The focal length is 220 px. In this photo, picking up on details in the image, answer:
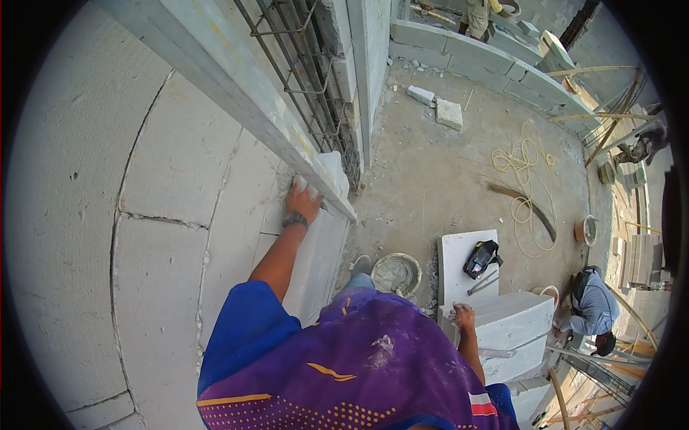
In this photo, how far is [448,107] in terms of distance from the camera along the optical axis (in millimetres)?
1356

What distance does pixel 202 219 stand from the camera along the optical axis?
32.7cm

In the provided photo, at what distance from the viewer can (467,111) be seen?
1412 mm

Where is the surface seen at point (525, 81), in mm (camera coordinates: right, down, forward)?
(1663, -1271, 1189)

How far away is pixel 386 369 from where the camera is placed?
22.5 cm

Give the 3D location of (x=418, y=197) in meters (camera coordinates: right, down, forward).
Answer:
(0.485, -0.144, 1.388)

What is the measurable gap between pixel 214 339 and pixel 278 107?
29.1 cm

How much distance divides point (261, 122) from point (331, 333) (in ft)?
0.942

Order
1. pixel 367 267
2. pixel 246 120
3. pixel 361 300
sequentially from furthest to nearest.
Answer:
pixel 367 267
pixel 361 300
pixel 246 120

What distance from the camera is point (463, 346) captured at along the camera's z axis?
1.552ft

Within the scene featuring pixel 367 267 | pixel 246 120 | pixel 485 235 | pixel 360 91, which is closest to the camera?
pixel 246 120

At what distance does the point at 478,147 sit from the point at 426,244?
2.835ft

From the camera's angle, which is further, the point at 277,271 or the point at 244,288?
the point at 277,271

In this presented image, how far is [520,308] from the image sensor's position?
0.802 metres

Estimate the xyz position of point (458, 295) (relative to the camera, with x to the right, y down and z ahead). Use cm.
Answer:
(66.4, 44.4, 111.1)

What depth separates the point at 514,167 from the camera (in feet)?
4.300

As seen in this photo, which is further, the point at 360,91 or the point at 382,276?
the point at 382,276

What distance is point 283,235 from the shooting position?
525 millimetres

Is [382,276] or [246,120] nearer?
[246,120]

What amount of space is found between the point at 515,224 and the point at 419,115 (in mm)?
1095

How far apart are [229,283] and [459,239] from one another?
1.165 metres

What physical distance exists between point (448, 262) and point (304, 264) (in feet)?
2.868

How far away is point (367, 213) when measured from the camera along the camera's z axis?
1408 millimetres
